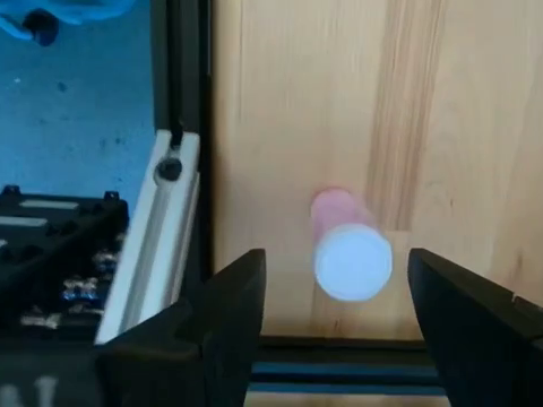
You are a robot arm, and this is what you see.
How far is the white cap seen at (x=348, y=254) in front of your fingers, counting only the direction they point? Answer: 6 millimeters
